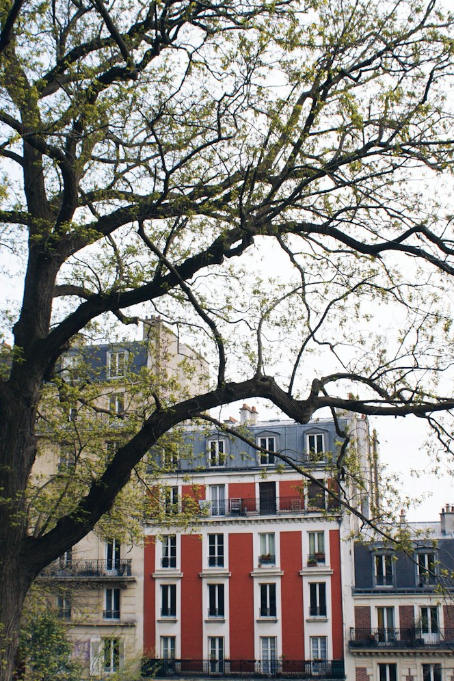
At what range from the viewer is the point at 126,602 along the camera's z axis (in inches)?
1418

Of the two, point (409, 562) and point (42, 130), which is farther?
point (409, 562)

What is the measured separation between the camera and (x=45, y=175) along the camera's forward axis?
14.8 metres

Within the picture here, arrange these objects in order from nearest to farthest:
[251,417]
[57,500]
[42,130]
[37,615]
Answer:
[42,130] < [57,500] < [37,615] < [251,417]

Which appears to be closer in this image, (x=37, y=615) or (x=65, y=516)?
(x=65, y=516)

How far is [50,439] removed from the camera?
1468cm

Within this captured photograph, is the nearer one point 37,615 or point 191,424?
point 191,424

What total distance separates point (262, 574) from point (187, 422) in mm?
20943

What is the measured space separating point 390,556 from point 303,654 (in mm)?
24192

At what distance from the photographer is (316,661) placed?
109ft

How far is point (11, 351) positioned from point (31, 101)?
442cm

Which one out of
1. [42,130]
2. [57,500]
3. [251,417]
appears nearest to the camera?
[42,130]

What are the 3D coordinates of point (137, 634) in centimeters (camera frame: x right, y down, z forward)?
(-384, 1256, 3544)

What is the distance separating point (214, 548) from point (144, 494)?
766 inches

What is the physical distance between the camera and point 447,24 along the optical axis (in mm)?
12924

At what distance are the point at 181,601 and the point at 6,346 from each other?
22813 mm

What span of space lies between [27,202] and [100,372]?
16.2 ft

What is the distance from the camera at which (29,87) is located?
12.2 m

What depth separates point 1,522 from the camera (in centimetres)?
1270

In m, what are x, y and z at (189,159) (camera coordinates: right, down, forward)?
(-0.57, -2.71, 12.69)

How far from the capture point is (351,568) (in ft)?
113

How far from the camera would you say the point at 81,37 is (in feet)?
49.6

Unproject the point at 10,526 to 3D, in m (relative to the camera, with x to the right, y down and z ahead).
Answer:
(-3.29, 2.82, 12.62)
